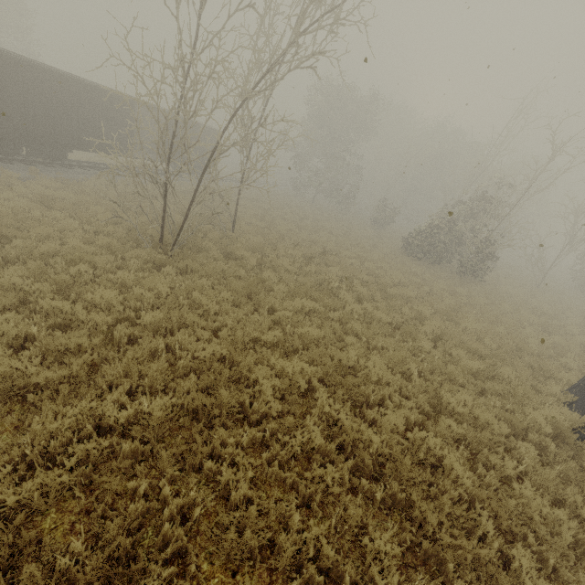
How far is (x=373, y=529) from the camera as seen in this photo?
3.87m

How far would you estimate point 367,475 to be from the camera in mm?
4938

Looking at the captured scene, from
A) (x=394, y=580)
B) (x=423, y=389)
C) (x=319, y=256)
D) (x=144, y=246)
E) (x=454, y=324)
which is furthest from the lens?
(x=319, y=256)

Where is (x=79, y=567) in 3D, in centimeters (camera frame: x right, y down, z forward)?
(-206, 266, 283)

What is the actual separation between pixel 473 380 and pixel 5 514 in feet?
31.0

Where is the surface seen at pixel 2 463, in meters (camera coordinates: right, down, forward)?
(-3.39, 2.00, 3.41)

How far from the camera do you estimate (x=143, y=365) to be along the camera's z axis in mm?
5184

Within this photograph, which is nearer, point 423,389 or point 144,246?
point 423,389

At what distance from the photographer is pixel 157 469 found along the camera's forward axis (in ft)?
13.3

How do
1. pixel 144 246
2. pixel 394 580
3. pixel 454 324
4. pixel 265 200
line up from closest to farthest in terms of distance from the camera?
1. pixel 394 580
2. pixel 144 246
3. pixel 454 324
4. pixel 265 200

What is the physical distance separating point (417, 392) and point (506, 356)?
5250 millimetres

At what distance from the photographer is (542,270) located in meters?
23.9

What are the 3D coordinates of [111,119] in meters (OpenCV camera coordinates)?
(-11.48, -11.01, 18.59)

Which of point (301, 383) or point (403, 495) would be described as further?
point (301, 383)

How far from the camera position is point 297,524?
3.73 m

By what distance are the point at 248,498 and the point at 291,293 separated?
22.2ft

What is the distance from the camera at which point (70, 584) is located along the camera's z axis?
2.95 meters

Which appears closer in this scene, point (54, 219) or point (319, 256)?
point (54, 219)

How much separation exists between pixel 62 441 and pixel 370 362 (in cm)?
576

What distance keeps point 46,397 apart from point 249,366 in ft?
10.2

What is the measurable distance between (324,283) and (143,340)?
6.93 meters

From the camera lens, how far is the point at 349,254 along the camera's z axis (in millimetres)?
16875
